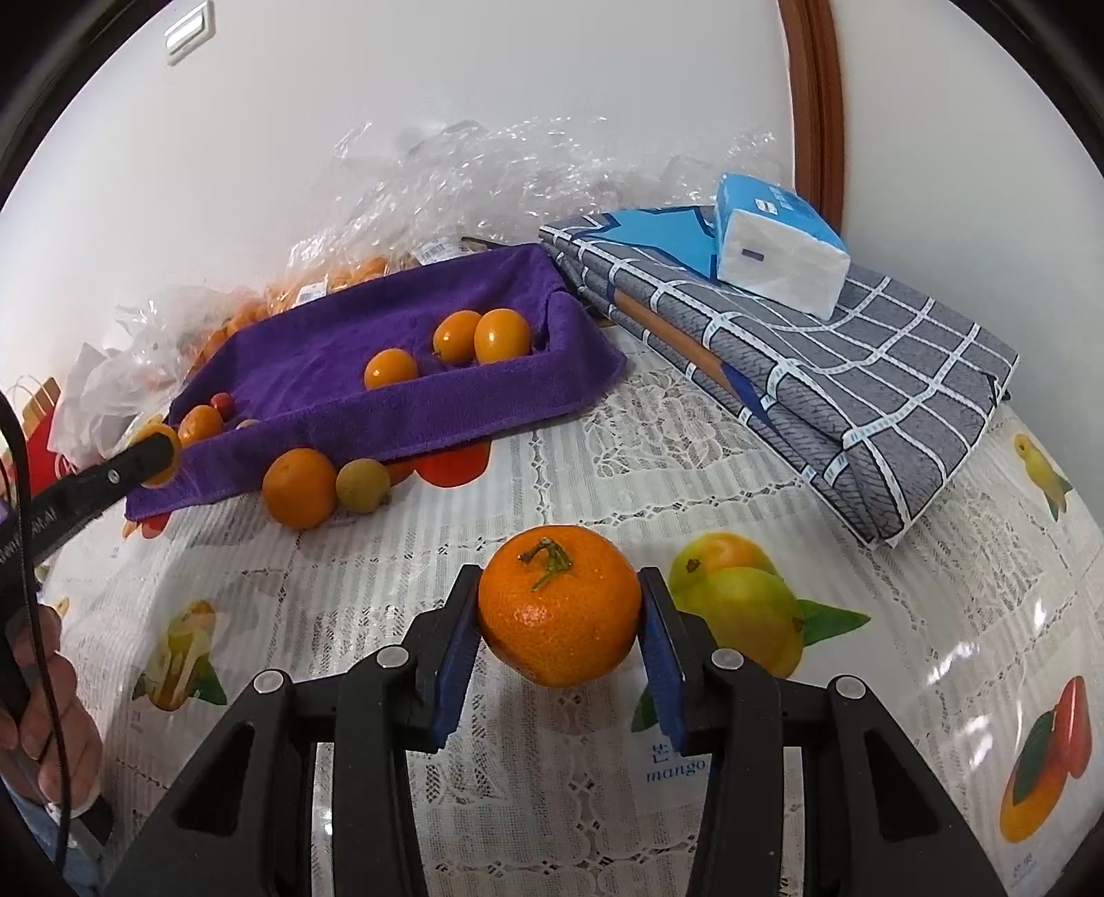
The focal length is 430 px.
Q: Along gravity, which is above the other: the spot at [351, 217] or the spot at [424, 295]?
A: the spot at [351, 217]
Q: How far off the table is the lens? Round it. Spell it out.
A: thirteen centimetres
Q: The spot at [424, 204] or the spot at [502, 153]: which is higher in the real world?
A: the spot at [502, 153]
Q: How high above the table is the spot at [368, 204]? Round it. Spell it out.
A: eleven centimetres
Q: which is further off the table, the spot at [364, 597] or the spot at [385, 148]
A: the spot at [385, 148]
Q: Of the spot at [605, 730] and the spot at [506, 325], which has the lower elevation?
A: the spot at [605, 730]
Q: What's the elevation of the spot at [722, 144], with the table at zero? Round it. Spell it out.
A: twelve centimetres
